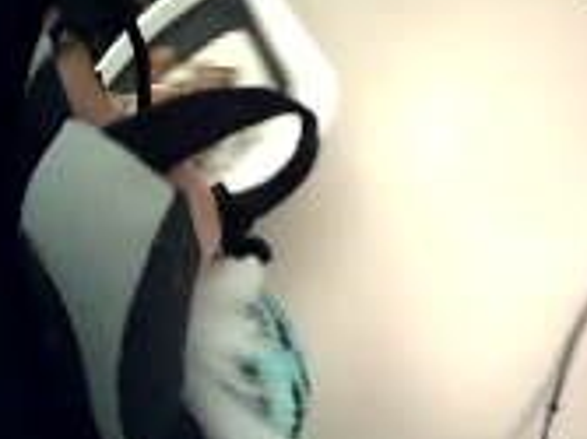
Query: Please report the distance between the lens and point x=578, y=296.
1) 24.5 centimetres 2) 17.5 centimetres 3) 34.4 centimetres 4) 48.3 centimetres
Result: 2
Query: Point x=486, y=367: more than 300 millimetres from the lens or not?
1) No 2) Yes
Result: 1
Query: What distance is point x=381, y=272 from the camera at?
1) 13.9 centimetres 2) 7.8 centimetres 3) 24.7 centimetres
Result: 3
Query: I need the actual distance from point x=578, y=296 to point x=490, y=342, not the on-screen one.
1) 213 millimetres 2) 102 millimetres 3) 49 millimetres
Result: 2
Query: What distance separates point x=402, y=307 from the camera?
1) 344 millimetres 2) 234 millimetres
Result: 2
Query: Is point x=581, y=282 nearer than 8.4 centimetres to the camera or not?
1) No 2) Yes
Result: 1
